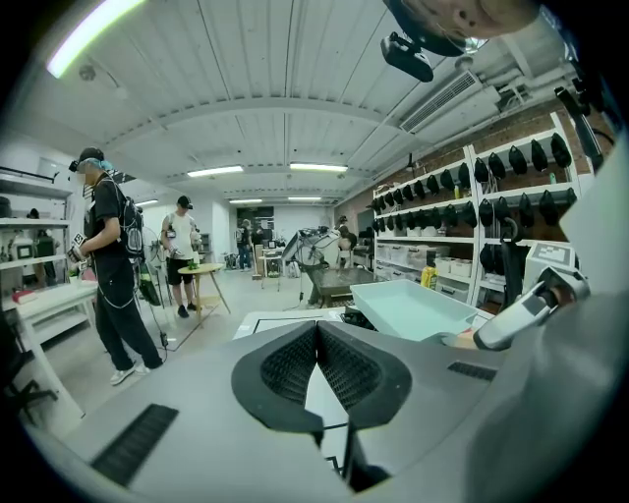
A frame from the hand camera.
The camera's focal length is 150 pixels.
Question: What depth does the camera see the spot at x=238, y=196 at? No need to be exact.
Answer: That's 4.94 meters.

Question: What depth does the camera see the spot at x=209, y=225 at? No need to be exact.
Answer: That's 4.25 meters.

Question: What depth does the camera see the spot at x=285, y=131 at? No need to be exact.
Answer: That's 2.27 meters.

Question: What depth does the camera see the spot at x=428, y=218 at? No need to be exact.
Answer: That's 1.74 meters.

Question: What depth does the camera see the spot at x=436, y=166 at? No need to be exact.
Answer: That's 2.07 meters.

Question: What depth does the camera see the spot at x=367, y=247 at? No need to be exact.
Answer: That's 4.45 meters.

